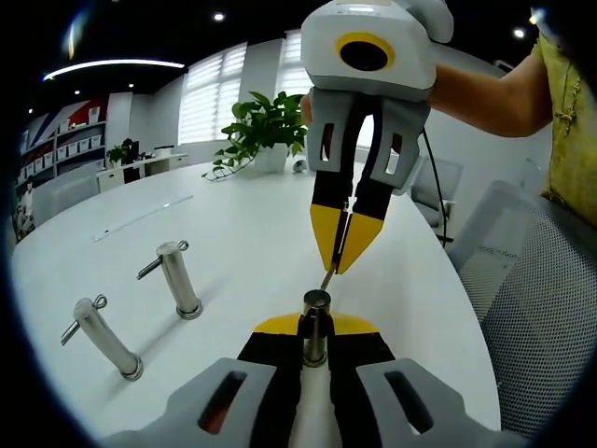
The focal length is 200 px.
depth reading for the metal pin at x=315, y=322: 10 cm
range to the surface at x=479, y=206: 24 cm
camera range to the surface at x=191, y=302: 13 cm
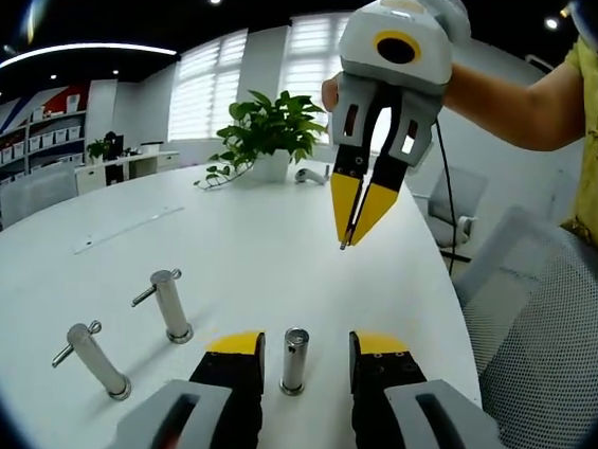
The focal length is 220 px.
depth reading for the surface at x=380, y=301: 24 cm
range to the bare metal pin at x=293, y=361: 11 cm
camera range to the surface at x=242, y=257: 31 cm
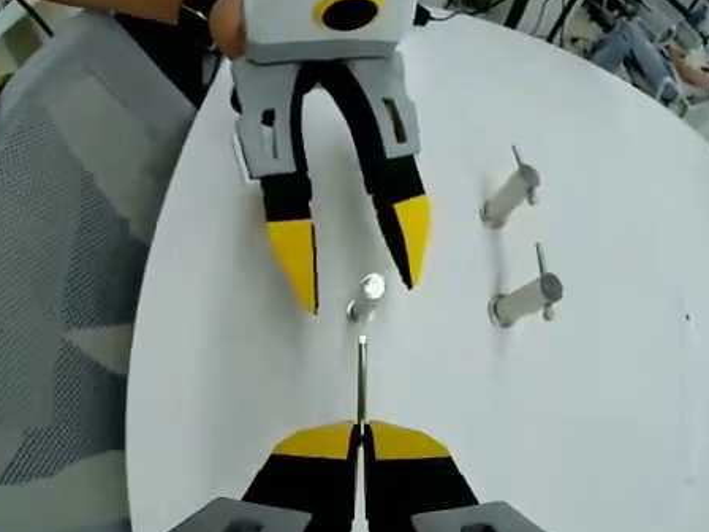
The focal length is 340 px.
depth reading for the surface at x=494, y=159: 29 cm
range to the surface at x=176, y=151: 28 cm
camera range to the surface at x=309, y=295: 16 cm
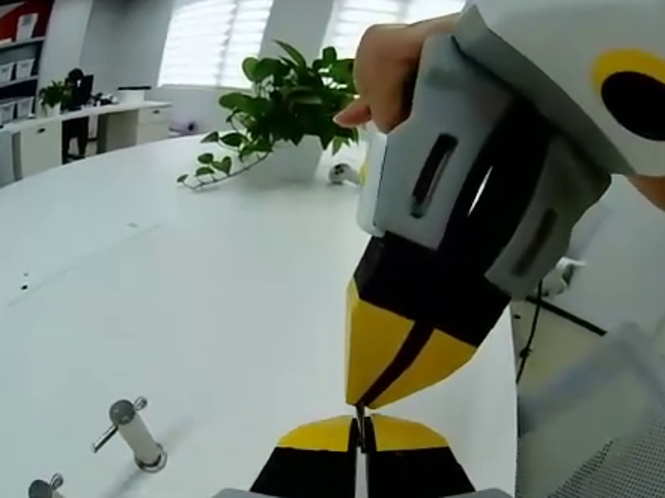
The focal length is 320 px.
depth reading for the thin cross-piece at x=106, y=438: 13 cm
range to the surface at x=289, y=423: 23 cm
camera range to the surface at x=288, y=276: 42 cm
